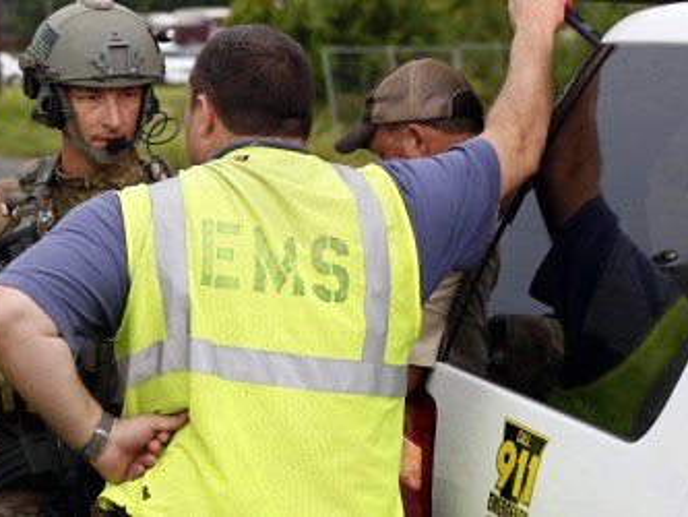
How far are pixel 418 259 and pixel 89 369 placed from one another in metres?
0.91

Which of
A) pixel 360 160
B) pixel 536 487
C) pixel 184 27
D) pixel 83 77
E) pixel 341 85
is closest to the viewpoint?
pixel 536 487

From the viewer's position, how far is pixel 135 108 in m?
4.22

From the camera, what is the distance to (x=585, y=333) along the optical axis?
285 cm

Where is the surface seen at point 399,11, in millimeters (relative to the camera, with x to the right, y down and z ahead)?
(819, -3633, 26981)

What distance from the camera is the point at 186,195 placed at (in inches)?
113

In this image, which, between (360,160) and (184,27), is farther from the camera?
(184,27)

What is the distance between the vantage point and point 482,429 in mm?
2977

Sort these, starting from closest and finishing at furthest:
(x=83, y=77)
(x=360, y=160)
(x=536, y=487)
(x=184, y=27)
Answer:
(x=536, y=487) < (x=83, y=77) < (x=360, y=160) < (x=184, y=27)

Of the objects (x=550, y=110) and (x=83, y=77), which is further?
(x=83, y=77)

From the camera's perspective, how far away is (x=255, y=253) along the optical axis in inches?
111

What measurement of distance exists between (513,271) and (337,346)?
17.2 inches

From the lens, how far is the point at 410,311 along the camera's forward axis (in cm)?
294

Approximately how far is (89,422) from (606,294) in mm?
855

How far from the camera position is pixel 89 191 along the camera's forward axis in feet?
13.6

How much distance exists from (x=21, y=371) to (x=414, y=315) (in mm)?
633

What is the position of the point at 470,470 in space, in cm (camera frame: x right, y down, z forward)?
(20, 34, 298)

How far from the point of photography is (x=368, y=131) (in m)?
3.79

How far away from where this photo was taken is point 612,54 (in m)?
3.03

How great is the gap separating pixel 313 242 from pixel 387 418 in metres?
0.32

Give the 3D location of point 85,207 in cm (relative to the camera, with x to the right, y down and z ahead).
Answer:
(-41, -8, 290)

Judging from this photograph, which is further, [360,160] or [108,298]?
[360,160]

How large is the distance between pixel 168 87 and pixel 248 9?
23.3m
